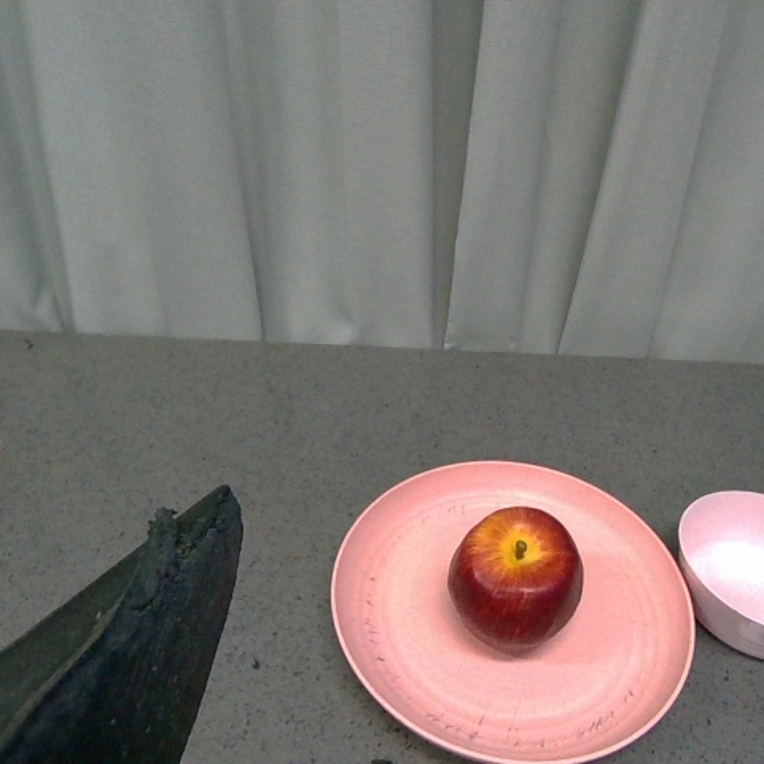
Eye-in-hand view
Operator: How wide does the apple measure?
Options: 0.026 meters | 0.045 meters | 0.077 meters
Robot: 0.077 meters
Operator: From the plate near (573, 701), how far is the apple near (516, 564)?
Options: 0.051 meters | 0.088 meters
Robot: 0.088 meters
